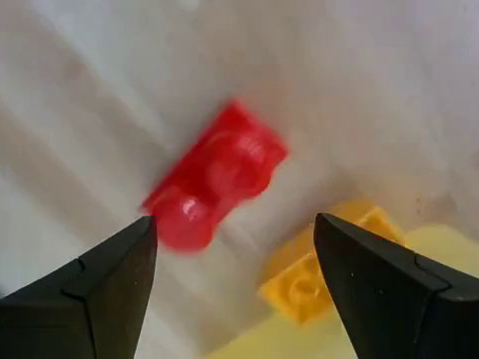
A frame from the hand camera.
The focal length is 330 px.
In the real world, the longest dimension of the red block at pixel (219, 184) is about 69 mm.
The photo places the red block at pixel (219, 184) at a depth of 131 mm.
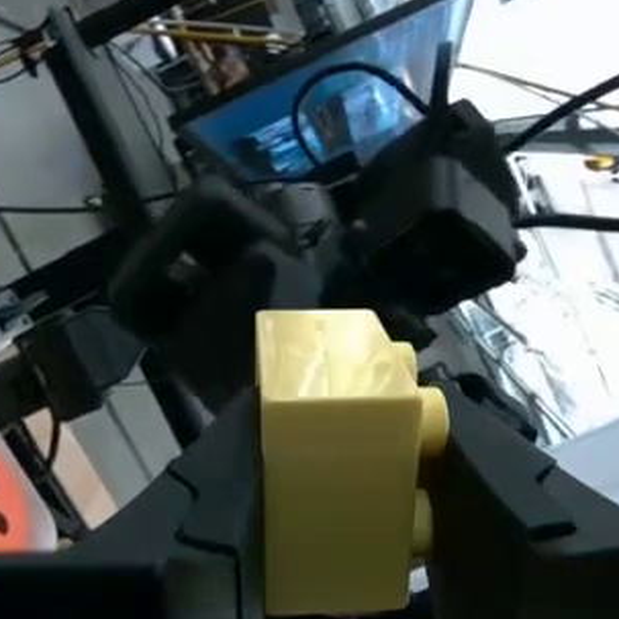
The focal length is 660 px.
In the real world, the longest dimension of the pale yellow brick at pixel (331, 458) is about 41 mm.
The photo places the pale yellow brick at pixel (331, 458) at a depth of 78 mm.
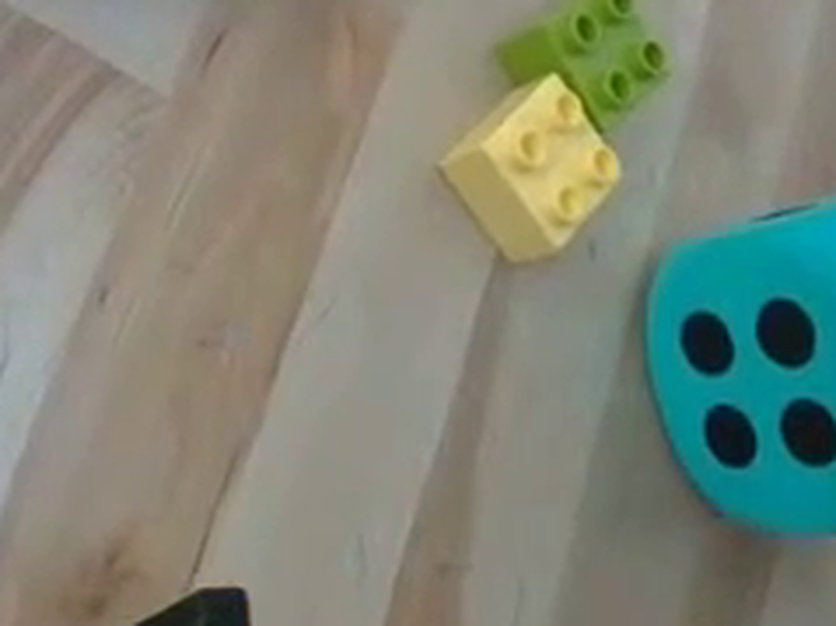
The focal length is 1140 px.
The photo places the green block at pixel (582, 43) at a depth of 275 mm.
